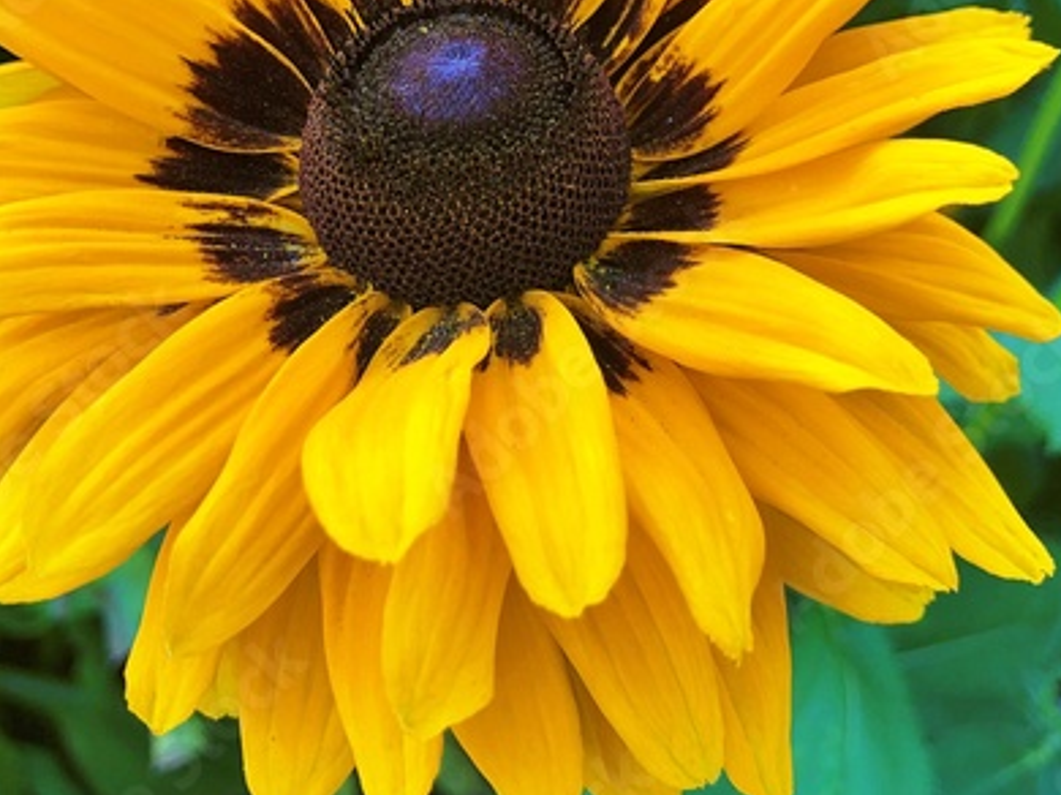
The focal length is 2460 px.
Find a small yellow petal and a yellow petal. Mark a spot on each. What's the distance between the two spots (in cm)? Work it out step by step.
Small yellow petal: pixel (754, 322), depth ≈ 15.4 cm
Yellow petal: pixel (66, 260), depth ≈ 16.2 cm
Difference across the image ≈ 4.5 cm
Depth difference = 16.2 - 15.4 = 0.8 cm
Distance = √(difference across the image² + depth difference²) = √(4.5² + 0.8²) = 4.6 cm
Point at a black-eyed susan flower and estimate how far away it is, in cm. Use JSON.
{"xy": [463, 254], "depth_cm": 16.8}
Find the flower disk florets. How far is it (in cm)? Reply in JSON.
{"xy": [463, 156], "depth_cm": 16.6}
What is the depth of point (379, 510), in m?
0.14
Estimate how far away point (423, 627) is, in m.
0.15
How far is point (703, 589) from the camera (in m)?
0.15
